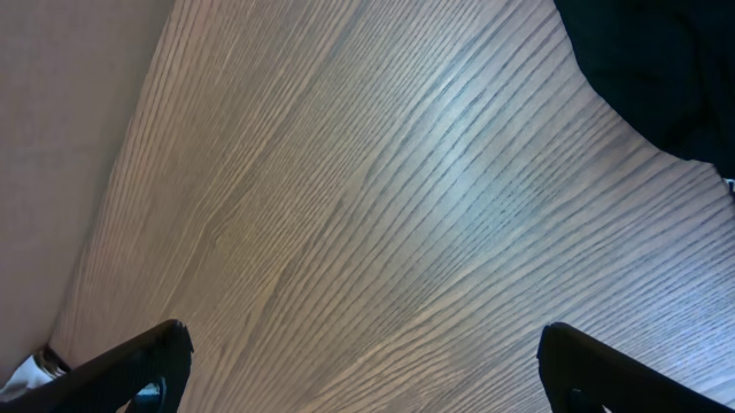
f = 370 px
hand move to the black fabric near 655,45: 170 millimetres right, 67 millimetres up, 165 millimetres forward
